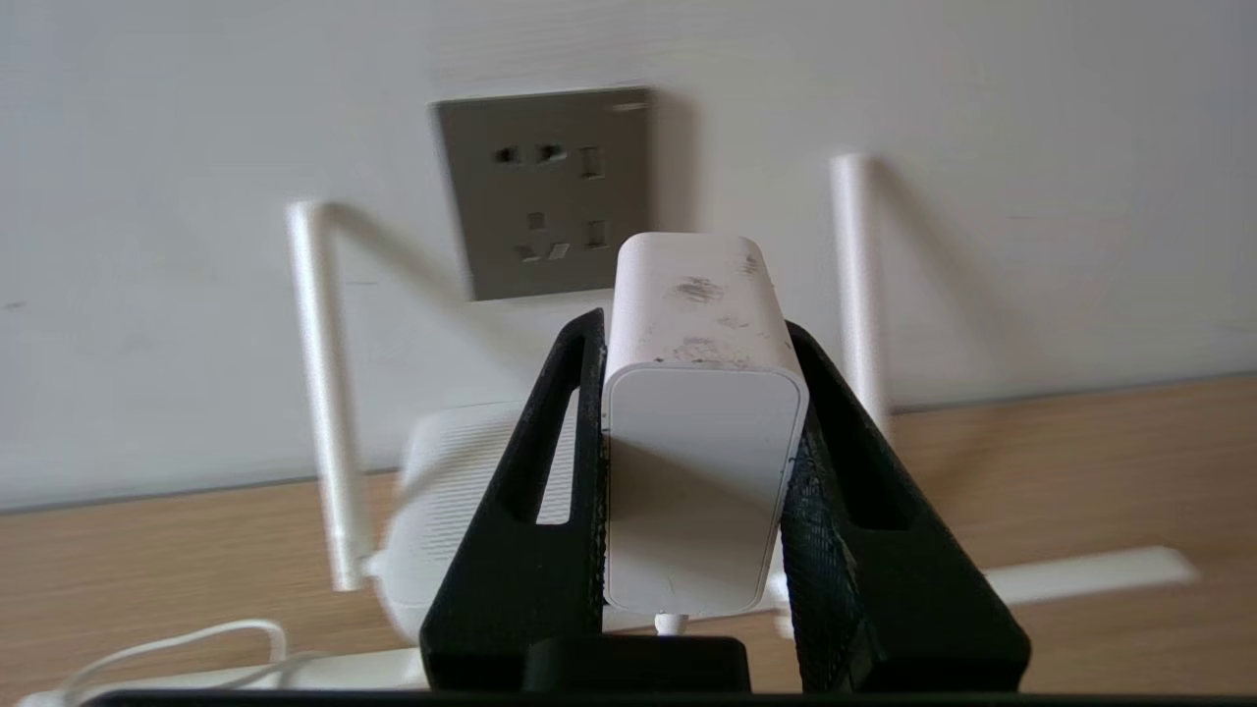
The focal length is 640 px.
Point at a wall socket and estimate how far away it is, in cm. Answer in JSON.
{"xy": [547, 153], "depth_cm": 26.9}
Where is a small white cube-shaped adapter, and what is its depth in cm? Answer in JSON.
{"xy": [704, 389], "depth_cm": 9.1}
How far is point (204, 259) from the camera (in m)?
0.281
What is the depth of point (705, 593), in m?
0.115
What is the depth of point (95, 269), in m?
0.277
